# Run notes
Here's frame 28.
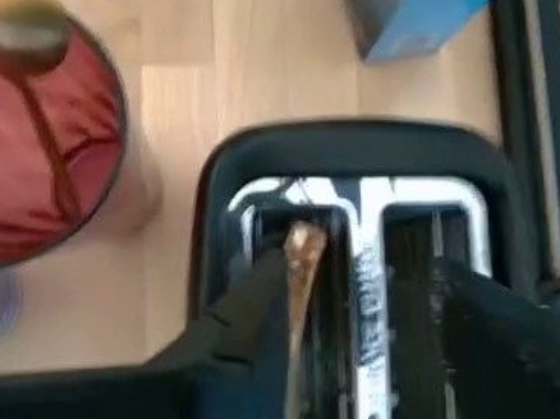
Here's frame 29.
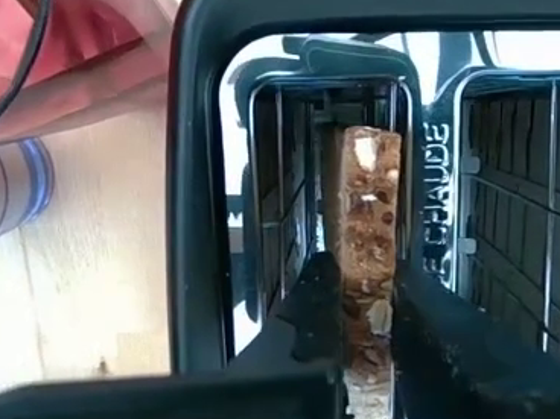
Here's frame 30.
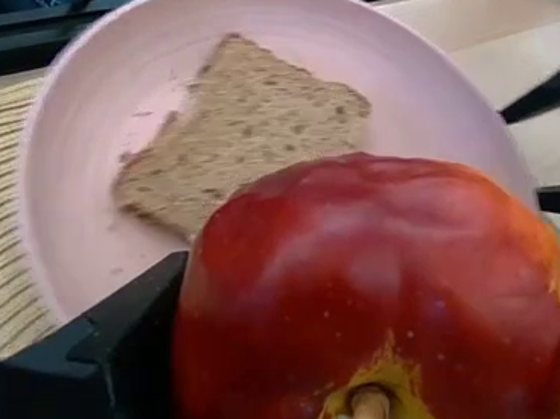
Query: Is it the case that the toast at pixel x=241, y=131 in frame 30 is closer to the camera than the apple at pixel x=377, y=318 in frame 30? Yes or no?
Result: No
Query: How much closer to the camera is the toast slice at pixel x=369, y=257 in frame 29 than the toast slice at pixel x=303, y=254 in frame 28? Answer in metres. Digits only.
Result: 0.056
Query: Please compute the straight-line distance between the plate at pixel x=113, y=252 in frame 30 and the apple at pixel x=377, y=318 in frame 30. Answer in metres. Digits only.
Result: 0.121
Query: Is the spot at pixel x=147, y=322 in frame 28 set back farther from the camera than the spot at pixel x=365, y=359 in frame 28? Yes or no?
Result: Yes
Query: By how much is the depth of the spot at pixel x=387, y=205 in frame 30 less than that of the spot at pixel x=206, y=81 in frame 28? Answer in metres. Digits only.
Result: 0.254
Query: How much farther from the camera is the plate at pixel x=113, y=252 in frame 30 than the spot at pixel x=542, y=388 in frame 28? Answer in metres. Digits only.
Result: 0.101
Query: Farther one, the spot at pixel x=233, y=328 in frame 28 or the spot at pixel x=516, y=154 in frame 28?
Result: spot at pixel x=516, y=154 in frame 28
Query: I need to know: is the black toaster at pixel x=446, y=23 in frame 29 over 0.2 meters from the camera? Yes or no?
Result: No
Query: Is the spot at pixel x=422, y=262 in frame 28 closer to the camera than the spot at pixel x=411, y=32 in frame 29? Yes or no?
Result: No
